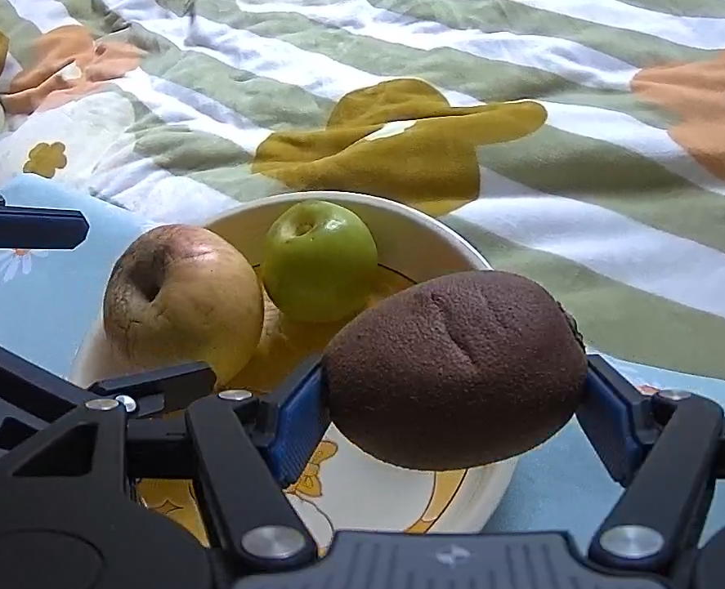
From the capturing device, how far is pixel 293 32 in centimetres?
81.6

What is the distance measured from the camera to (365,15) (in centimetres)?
80.9

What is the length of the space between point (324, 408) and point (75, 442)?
54mm

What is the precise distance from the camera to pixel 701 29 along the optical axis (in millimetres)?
657

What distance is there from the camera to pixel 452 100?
2.175 ft

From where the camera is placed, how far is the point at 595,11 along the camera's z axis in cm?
71.4

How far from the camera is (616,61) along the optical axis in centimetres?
65.2

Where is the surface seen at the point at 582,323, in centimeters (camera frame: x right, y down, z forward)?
(17.5, 2.6, 46.8)

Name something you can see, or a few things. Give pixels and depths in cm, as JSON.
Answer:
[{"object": "cream plate", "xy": [439, 234], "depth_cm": 26.6}, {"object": "large blotchy yellow-red apple", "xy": [181, 303], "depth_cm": 23.1}, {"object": "brown kiwi", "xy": [455, 372], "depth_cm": 11.5}, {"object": "green apple", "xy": [320, 270], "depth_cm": 25.4}]

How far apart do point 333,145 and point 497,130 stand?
180 mm

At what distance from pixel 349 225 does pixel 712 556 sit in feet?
0.721

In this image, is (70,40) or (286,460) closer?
(286,460)

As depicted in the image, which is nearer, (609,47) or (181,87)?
(609,47)

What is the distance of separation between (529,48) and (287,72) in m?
0.315

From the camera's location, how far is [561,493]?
22.4 cm

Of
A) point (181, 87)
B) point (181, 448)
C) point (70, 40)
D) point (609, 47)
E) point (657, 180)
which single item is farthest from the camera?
point (70, 40)

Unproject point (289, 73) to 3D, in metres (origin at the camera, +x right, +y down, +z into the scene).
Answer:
(-0.101, -0.285, 0.759)

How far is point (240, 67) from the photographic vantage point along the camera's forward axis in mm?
798
